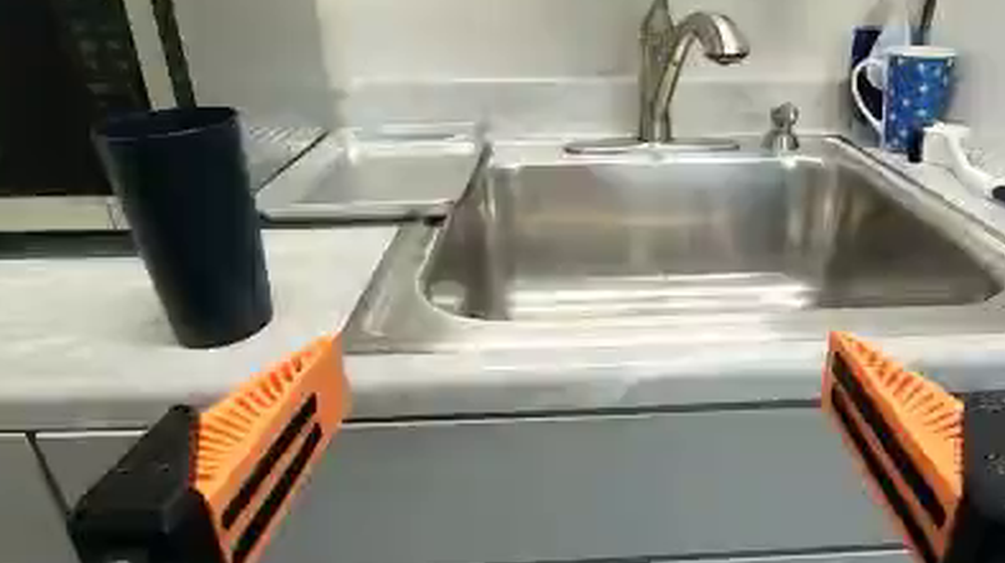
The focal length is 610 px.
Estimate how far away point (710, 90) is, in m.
0.967
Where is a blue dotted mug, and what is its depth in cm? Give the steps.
Pixel: (916, 67)
Edges: (904, 47), (904, 151)
Apparent span = 151 - 47 = 104 px
True span: about 14.5 cm
Depth = focal length * true span / apparent span = 610 * 14.5 / 104 = 85.0 cm
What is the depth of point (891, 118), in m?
0.865
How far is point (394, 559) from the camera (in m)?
0.504
